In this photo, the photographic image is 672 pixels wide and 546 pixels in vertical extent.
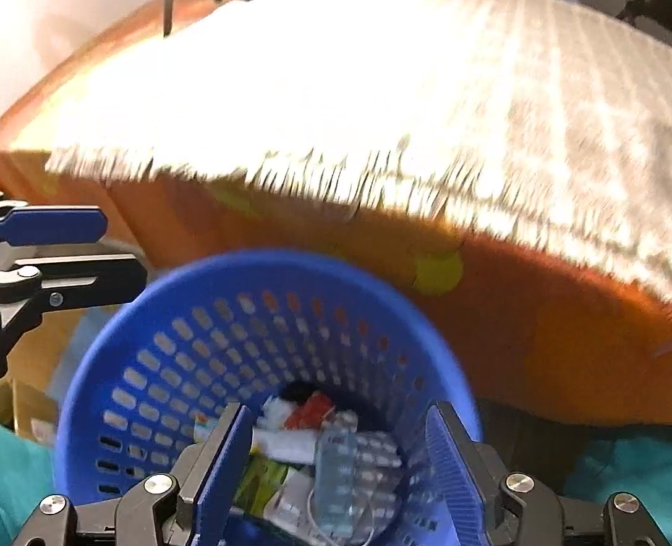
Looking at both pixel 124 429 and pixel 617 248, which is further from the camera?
pixel 124 429

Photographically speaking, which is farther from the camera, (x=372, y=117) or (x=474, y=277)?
(x=372, y=117)

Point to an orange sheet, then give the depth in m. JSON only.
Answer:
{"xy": [562, 328], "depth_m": 0.180}

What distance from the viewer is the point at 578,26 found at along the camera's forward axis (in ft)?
1.099

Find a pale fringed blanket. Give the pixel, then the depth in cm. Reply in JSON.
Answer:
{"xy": [459, 103], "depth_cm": 22.3}

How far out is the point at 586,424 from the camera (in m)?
0.240

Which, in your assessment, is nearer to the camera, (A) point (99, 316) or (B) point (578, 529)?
(B) point (578, 529)

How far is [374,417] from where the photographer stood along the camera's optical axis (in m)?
0.365

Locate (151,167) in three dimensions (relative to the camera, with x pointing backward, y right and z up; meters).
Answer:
(-0.234, -0.126, 0.075)

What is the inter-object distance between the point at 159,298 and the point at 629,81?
0.457 meters

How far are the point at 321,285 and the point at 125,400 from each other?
0.547 ft

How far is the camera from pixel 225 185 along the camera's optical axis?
0.700 ft

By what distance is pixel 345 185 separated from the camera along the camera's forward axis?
0.630 feet

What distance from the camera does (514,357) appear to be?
0.222 meters

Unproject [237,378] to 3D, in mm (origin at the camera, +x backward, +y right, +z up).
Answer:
(-343, -93, -99)

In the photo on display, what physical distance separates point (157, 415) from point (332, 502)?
0.555 feet

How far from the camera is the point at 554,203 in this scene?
17.3cm

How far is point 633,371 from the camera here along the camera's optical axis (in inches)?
6.75

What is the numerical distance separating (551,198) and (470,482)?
15.8 cm
